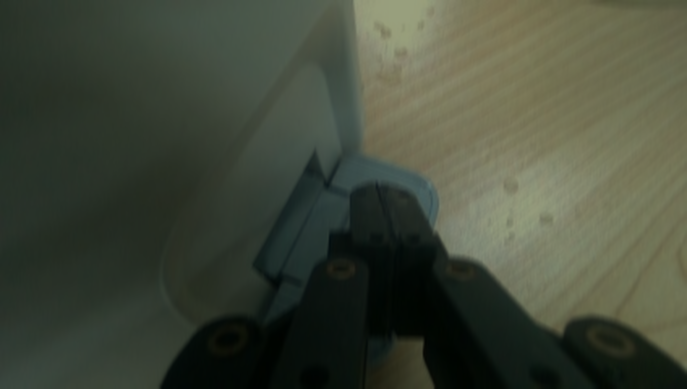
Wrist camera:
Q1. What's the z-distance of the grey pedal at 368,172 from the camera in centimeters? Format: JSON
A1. {"answer_cm": 11.0}

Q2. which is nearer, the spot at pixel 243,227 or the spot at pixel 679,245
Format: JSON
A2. {"answer": "spot at pixel 243,227"}

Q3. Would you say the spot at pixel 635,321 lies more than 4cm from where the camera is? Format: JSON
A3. {"answer": true}

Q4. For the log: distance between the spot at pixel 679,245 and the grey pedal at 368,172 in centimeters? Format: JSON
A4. {"answer_cm": 10.3}

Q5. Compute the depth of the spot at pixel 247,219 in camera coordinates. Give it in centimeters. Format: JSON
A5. {"answer_cm": 8.7}

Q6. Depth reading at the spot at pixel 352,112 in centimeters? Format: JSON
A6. {"answer_cm": 11.7}

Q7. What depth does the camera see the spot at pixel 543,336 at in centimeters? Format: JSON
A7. {"answer_cm": 5.3}

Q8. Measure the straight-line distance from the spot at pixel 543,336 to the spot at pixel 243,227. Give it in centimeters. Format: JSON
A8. {"answer_cm": 6.6}

